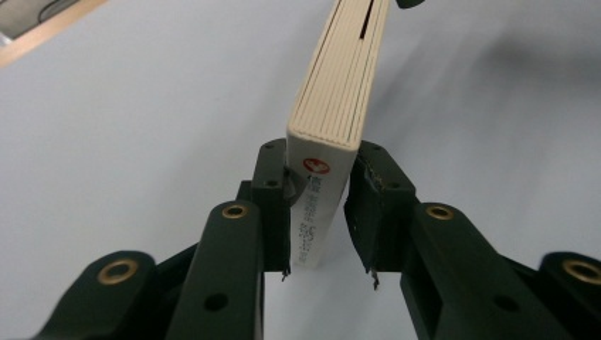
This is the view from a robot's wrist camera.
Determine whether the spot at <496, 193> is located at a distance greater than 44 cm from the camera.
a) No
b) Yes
a
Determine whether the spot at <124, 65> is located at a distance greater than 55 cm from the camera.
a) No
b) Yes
a
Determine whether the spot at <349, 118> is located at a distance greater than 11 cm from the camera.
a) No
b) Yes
a
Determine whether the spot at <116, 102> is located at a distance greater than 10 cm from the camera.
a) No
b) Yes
b
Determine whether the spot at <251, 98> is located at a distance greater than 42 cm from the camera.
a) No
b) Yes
a
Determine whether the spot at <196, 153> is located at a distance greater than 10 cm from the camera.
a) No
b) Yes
b
